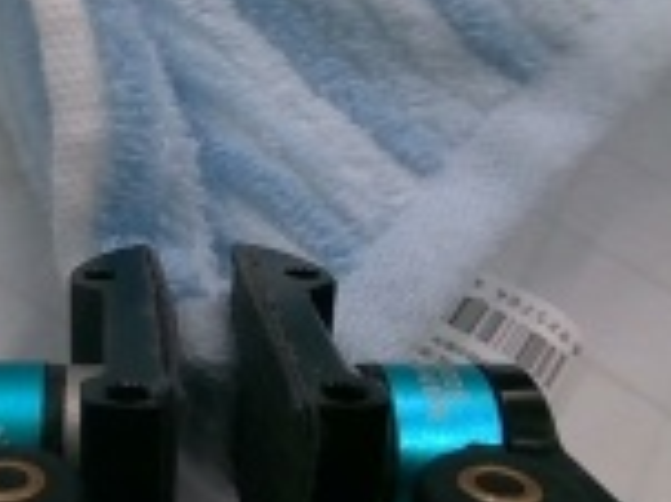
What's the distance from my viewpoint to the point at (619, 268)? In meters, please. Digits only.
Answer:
0.156
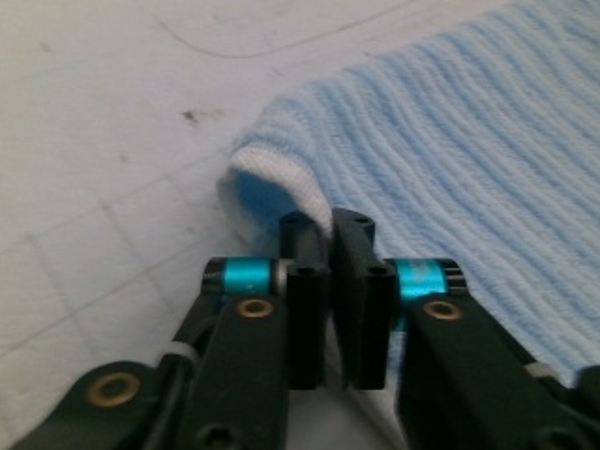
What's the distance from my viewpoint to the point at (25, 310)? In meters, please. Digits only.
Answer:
0.091
